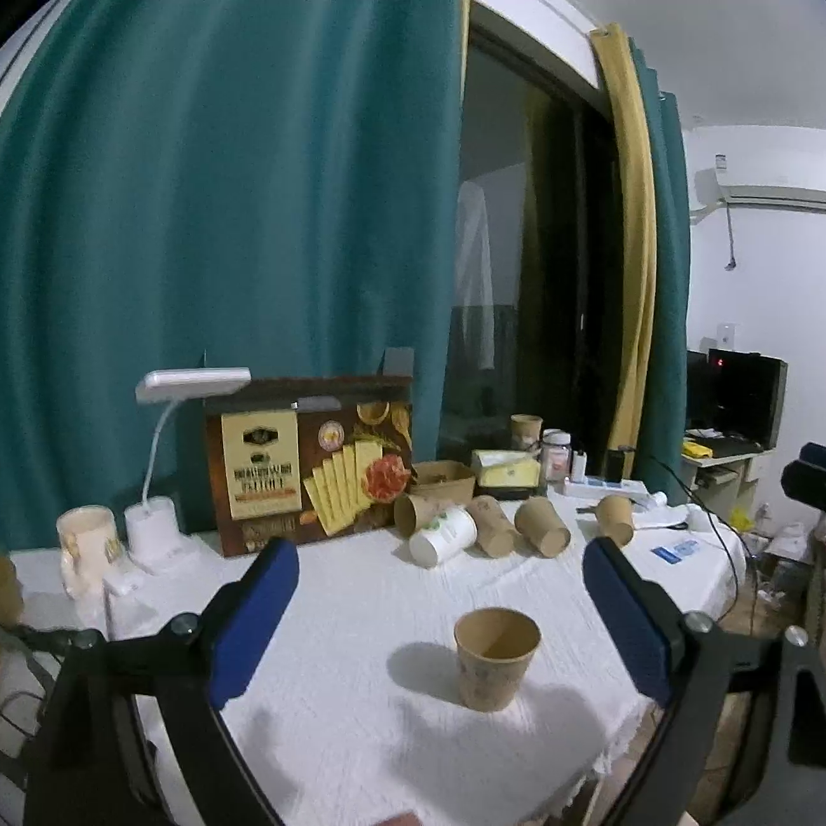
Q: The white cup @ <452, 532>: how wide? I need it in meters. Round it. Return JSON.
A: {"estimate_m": 0.06}
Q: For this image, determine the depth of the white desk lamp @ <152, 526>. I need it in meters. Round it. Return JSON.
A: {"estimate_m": 0.44}
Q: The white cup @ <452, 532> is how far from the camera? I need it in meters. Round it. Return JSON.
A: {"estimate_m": 0.55}
